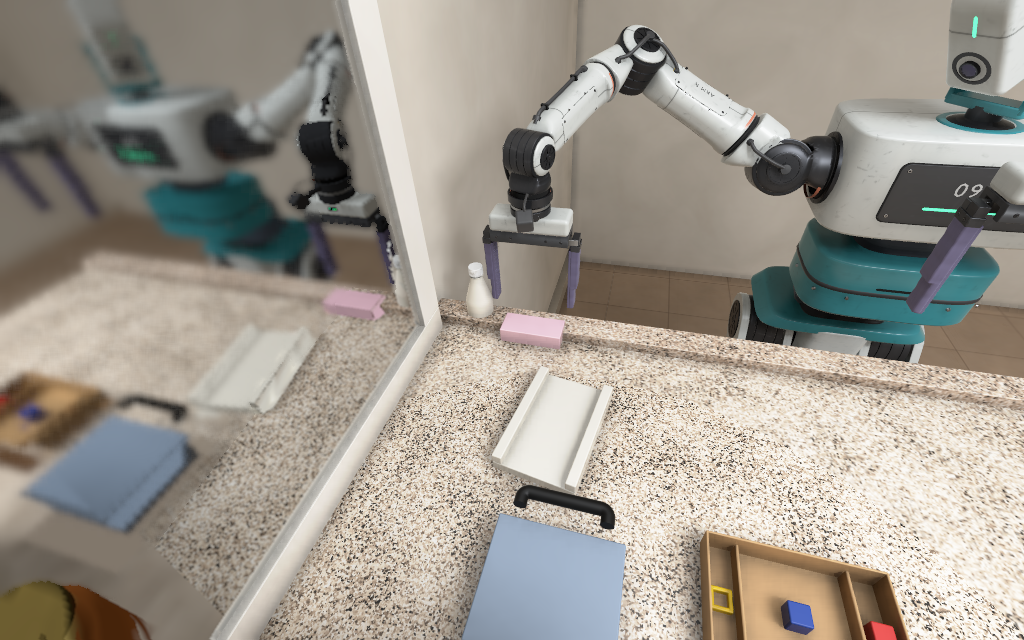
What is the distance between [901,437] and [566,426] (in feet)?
1.535

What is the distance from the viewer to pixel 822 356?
2.373ft

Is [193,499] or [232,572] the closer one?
[193,499]

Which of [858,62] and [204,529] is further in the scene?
[858,62]

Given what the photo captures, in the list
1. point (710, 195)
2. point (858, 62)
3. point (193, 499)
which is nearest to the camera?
point (193, 499)

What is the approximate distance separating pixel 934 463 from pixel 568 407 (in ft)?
1.600

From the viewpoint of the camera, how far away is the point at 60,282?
27.8 centimetres

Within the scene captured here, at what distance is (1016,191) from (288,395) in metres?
0.767

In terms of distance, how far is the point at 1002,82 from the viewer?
57.4 cm

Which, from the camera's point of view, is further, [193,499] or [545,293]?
[545,293]

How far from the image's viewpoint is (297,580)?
1.722 feet

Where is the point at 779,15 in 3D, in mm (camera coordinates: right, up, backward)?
(1007, 1146, -1682)

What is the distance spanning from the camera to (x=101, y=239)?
29.6 centimetres

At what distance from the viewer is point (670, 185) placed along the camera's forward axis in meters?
2.196

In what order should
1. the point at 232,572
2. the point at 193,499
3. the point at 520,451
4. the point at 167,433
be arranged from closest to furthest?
the point at 167,433, the point at 193,499, the point at 232,572, the point at 520,451

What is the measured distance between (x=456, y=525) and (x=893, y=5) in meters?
2.223

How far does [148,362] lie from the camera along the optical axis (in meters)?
0.337

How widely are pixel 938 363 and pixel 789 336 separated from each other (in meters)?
1.422

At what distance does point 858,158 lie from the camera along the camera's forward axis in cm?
68.2

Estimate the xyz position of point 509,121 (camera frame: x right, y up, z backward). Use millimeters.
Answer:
(-7, 517, -1164)

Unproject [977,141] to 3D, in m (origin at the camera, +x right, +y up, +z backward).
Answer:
(0.640, 0.246, -0.615)

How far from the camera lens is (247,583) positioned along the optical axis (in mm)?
469

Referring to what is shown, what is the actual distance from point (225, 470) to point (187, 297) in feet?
0.561
